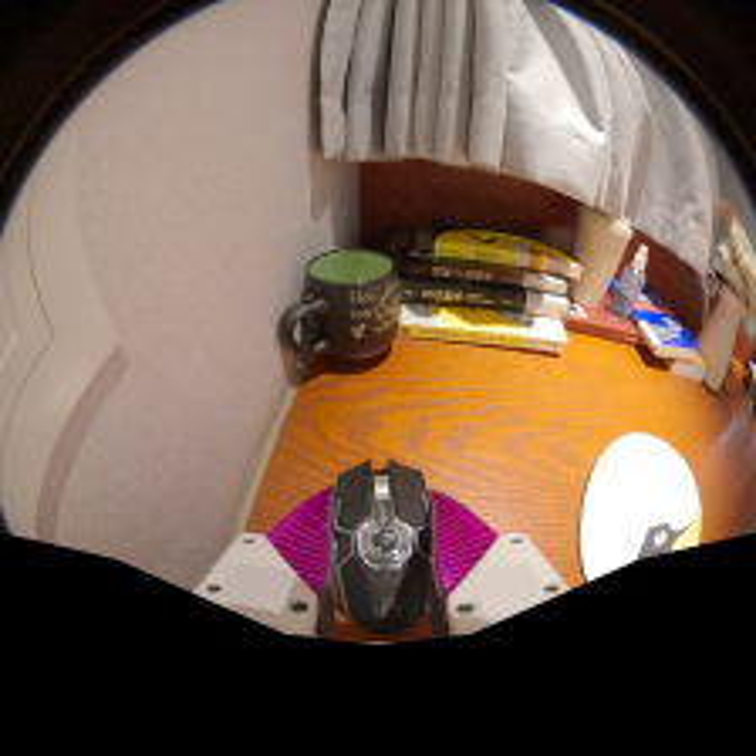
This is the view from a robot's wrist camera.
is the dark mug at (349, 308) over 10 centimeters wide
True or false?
false

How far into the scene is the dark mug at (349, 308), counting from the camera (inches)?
9.4 inches

